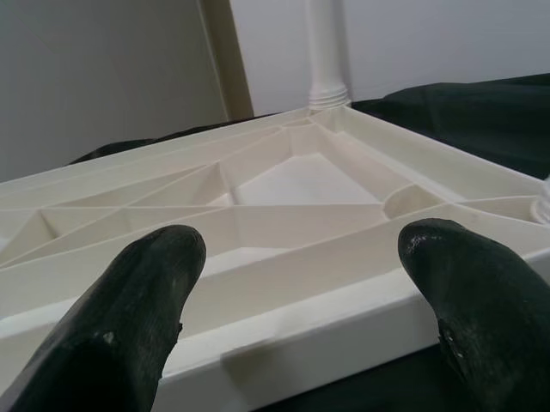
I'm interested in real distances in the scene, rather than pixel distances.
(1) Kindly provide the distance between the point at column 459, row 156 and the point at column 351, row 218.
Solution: 0.074 m
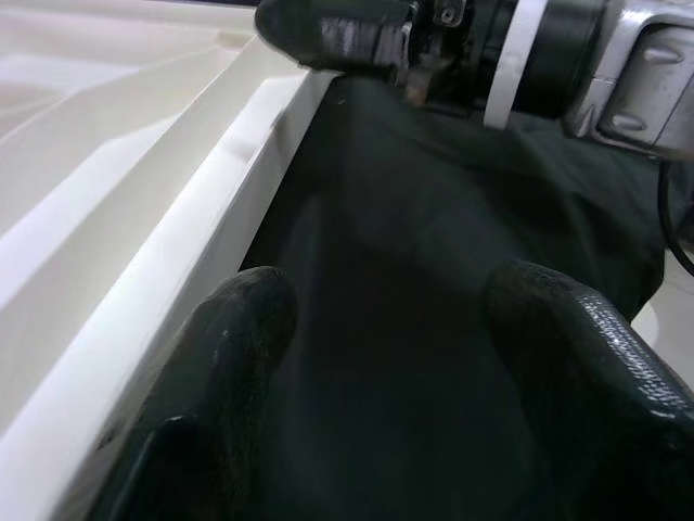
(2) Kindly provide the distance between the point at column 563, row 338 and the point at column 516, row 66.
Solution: 0.136 m
